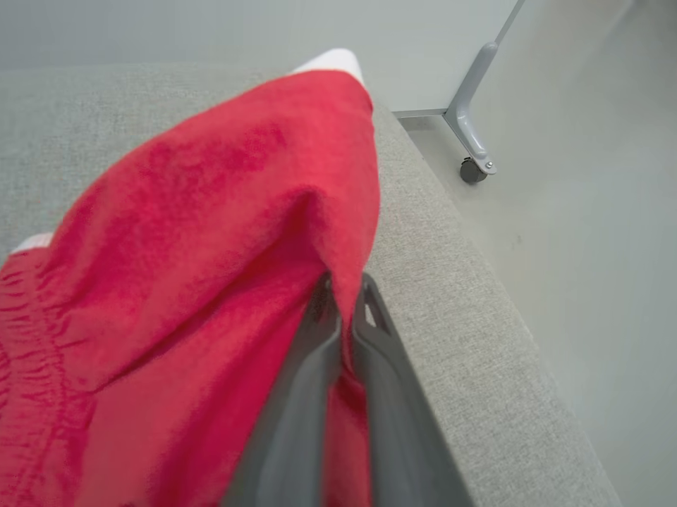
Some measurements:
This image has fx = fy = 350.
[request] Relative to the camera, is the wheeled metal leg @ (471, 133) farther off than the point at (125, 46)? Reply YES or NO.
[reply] YES
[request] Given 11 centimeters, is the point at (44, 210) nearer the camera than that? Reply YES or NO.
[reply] NO
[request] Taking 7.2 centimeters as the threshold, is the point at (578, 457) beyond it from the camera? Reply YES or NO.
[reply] YES
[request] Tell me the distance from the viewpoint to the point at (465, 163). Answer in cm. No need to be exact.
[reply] 82
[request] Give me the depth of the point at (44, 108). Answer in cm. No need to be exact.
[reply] 21
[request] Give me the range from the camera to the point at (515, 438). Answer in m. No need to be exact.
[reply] 0.17
